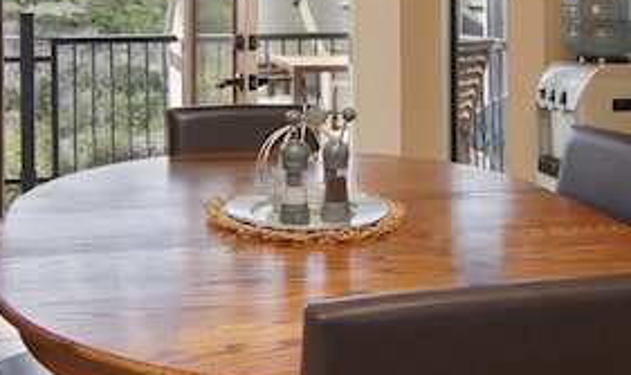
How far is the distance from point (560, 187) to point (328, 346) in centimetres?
152

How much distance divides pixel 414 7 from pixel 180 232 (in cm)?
255

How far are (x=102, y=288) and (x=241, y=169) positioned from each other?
1.03 meters

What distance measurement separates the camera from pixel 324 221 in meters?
1.80

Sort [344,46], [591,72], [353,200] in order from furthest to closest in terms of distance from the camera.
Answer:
[344,46], [591,72], [353,200]

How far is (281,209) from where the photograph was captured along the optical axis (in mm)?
1821

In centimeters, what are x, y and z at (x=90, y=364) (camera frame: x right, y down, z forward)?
(-29, 23, 120)

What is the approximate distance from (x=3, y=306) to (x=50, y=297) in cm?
7

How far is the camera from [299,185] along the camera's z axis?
182cm

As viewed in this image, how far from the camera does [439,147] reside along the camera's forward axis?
412 cm

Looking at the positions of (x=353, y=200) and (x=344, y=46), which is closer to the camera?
(x=353, y=200)

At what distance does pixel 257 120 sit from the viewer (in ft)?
9.40

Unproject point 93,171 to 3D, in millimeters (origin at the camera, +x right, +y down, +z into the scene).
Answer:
(-577, -42, 2387)

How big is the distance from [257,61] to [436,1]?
1.02m

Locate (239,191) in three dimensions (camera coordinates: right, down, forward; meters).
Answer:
(-0.18, 0.01, 2.13)

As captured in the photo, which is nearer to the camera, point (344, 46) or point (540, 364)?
point (540, 364)

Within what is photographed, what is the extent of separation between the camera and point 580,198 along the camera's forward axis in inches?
88.0

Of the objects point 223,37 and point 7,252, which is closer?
point 7,252

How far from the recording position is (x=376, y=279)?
1466 mm

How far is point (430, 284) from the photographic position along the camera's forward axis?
4.72ft

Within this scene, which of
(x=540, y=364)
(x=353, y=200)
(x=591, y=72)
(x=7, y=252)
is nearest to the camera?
(x=540, y=364)

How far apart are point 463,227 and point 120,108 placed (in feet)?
12.6

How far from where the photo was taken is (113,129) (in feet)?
17.6
